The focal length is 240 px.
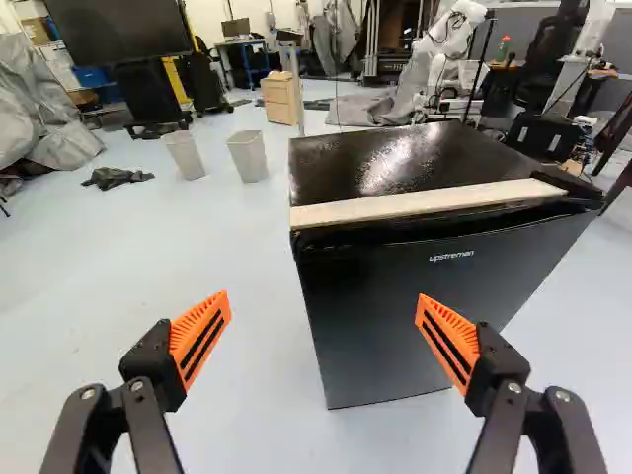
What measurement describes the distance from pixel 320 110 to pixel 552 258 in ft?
14.943

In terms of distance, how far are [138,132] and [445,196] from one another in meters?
5.200

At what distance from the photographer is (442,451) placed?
2.412ft

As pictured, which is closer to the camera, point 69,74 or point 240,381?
point 240,381

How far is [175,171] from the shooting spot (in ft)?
8.450

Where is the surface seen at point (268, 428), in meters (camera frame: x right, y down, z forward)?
(-0.202, 0.634, 0.816)

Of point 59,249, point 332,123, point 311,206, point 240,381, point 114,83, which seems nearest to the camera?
point 311,206

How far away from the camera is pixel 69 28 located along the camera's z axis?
246.9cm

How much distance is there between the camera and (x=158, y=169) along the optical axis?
2.656m

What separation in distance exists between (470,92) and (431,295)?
2223 mm

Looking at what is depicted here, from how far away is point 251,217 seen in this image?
179.6 cm

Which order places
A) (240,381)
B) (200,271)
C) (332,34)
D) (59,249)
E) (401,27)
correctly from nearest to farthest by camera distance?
(240,381), (200,271), (59,249), (401,27), (332,34)

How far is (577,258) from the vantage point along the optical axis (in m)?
1.287

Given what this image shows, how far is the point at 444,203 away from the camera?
1.154 feet

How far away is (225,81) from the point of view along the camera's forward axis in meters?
6.140

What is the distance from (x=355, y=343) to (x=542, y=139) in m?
1.604

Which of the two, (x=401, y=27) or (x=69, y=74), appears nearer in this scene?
(x=69, y=74)

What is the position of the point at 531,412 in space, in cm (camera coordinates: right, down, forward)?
(8.9, 7.2, 9.9)

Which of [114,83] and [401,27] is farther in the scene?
[401,27]

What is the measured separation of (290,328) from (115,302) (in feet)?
3.335

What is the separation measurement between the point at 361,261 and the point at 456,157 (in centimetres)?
31.5

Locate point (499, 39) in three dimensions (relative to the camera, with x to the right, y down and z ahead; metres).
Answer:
(1.718, -2.059, 2.260)

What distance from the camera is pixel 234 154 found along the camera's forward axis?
205.1 centimetres
